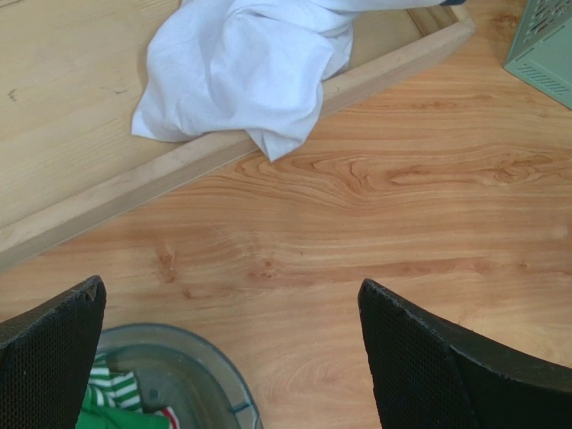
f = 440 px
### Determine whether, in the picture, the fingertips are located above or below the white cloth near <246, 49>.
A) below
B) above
A

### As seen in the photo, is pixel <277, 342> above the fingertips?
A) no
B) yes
A

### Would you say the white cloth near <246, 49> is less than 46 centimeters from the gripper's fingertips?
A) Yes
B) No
A

